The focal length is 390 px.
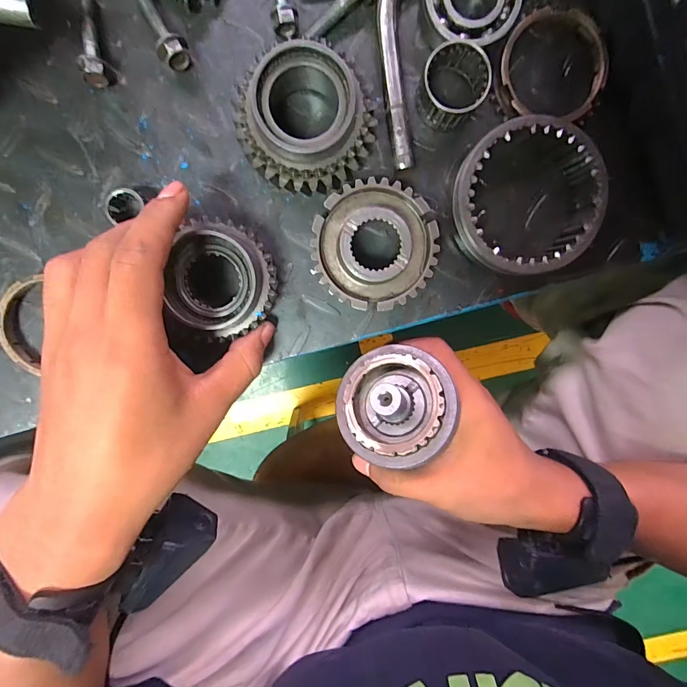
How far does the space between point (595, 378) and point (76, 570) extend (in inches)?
12.85

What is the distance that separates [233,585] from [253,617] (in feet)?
0.10

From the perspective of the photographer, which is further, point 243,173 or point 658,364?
point 658,364

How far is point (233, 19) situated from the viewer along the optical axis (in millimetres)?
212

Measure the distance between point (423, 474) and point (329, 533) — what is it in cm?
22.7

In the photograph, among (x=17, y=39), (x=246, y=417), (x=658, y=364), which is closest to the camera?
(x=17, y=39)

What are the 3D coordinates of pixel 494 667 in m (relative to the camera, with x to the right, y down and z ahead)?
(0.093, 0.199, 0.238)

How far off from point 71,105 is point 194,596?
1.141 ft

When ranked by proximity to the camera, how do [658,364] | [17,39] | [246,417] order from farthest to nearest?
[246,417]
[658,364]
[17,39]

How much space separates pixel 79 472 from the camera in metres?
0.16

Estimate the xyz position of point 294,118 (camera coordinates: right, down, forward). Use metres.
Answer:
(-0.028, -0.127, 0.220)

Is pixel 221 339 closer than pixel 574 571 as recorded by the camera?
Yes

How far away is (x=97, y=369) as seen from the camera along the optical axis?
0.15 m

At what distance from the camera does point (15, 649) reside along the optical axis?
159 mm

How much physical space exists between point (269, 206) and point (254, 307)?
0.205 feet

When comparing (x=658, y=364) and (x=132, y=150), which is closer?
(x=132, y=150)

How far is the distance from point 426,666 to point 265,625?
0.15 m

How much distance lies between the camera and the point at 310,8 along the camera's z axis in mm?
213

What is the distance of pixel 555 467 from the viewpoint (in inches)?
9.49

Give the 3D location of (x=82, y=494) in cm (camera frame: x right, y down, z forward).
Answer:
(-11.0, 6.3, 16.3)

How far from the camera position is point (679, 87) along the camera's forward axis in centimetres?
18.2

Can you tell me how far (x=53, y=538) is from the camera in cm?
16.3

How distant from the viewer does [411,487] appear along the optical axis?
0.739 ft
